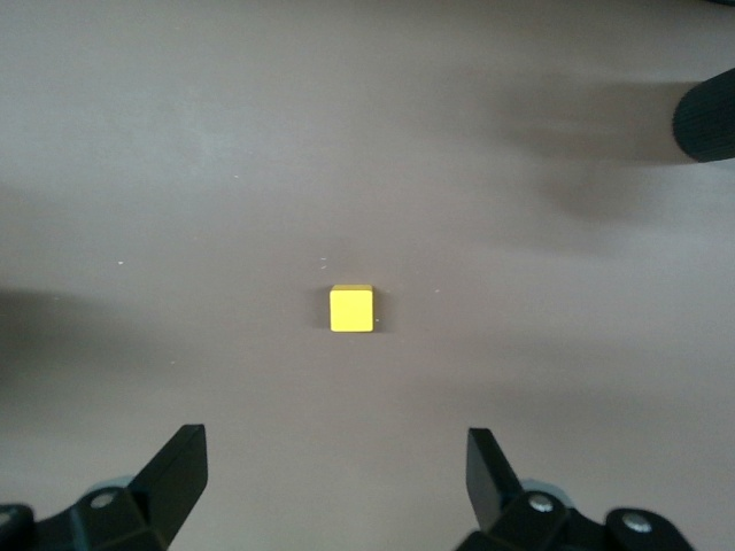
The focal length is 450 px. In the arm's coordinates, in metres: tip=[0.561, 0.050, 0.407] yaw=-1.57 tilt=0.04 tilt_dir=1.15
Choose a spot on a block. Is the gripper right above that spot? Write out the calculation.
Block: pixel (353, 309)
Going straight down, the gripper lands at: (369, 296)
Error right in the picture ~ -0.019 m
Error up in the picture ~ -0.014 m
Picture right, in the arm's axes = (cos(yaw), sin(yaw)) = (cos(-1.57), sin(-1.57)) = (0.001, -1.000)
Picture up, in the arm's axes = (-sin(yaw), cos(yaw)) = (1.000, 0.001)
Move = error right * picture right + error up * picture up = -0.019 * (0.001, -1.000) + (-0.014) * (1.000, 0.001) = (-0.014, 0.019) m
Goal = tip + move = (0.561, 0.050) + (-0.014, 0.019) = (0.547, 0.069) m
Distance to move = sqrt((-0.014)**2 + 0.019**2) = 0.024 m
Lined up (within 0.02 m)? 0.024 >= 0.02, so no
